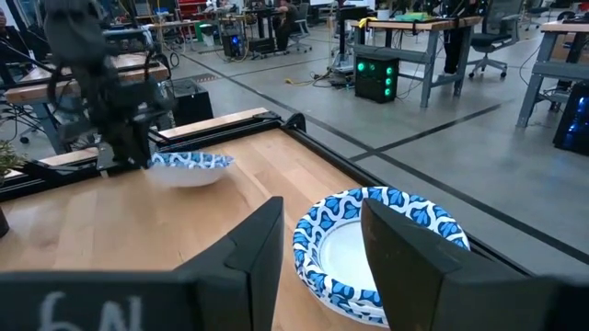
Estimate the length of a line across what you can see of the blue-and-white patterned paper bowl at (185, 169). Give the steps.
Real size ≈ 13.6 cm
Opposite edges: (148, 170), (226, 168)
Apparent size = √((226 - 148)² + (170 - 168)²) = 78 px
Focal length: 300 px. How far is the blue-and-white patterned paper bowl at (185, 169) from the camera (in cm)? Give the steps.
Distance from the camera = focal length · real size / apparent size = 300 · 13.6 / 78 = 52.3 cm
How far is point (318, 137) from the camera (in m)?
2.74
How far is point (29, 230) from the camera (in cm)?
48.7
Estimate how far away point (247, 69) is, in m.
5.21
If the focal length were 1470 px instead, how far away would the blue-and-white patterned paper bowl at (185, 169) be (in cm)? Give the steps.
Distance from the camera = focal length · real size / apparent size = 1470 · 13.6 / 78 = 256.3 cm
